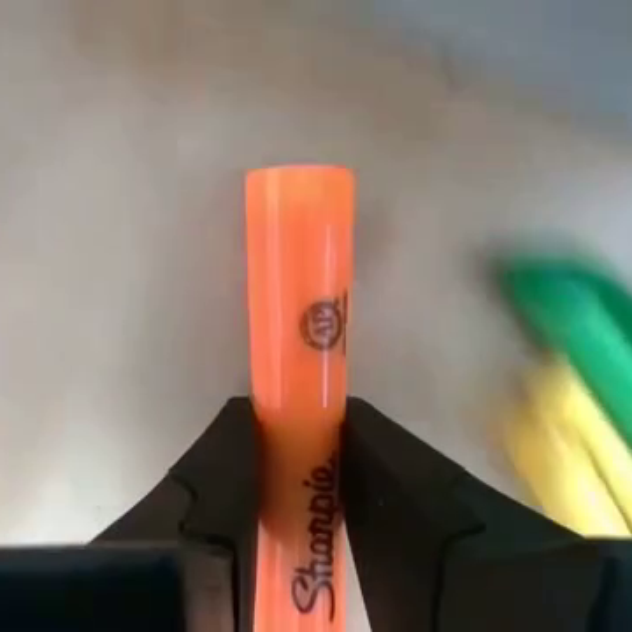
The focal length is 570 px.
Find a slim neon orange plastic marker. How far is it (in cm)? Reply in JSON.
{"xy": [299, 395], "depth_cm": 8.7}
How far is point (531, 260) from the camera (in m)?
0.102
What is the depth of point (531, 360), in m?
0.106
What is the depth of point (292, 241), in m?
0.084
